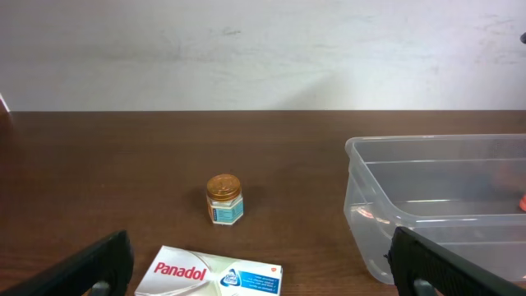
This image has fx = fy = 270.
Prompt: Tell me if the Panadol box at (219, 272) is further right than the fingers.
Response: Nope

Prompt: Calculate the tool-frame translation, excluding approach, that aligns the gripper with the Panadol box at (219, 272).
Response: Left 3.9 centimetres and down 13.2 centimetres

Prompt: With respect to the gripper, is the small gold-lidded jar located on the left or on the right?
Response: Left

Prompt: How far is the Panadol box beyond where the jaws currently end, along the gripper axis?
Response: Around 9.5 centimetres

